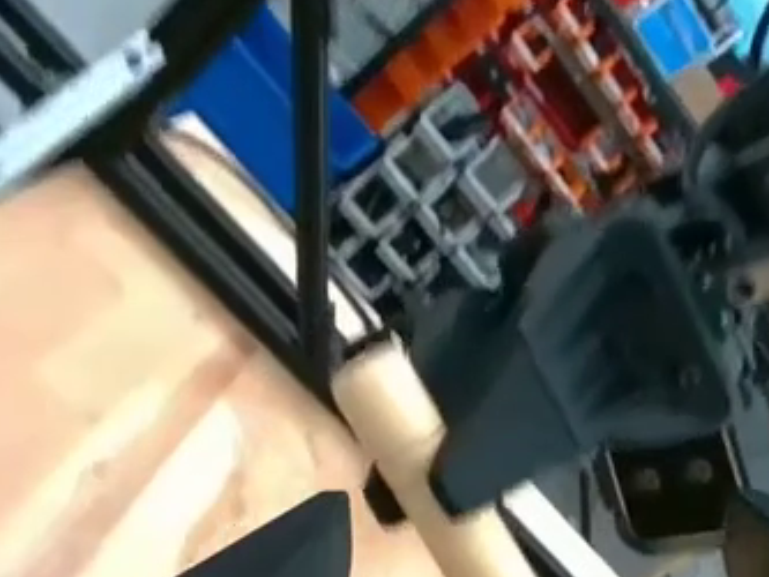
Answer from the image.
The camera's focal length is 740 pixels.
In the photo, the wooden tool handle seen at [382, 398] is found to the left of the gripper.
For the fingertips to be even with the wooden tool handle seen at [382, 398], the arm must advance 0.048 m.
